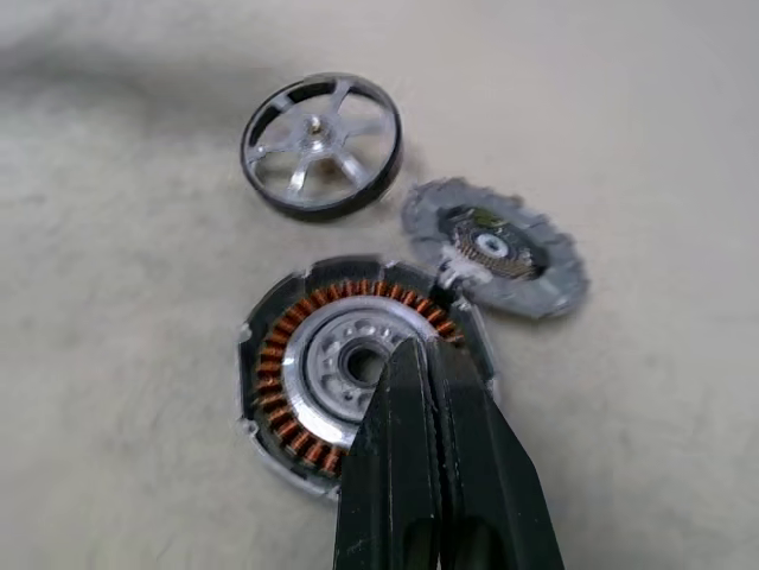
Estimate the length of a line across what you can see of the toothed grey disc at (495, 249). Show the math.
Real span ≈ 7.7 cm
Edges: (410, 195), (579, 303)
Span in pixels = sqrt((579 - 410)^2 + (303 - 195)^2) = 201 px
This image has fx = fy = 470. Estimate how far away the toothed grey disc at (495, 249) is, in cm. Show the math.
Distance = focal length * real span / span in pixels = 470 * 7.7 / 201 = 18.0 cm
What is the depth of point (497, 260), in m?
0.178
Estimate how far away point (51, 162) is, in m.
0.201
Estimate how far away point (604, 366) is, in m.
0.165
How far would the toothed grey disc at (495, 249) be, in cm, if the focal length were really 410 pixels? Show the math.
Distance = focal length * real span / span in pixels = 410 * 7.7 / 201 = 15.7 cm
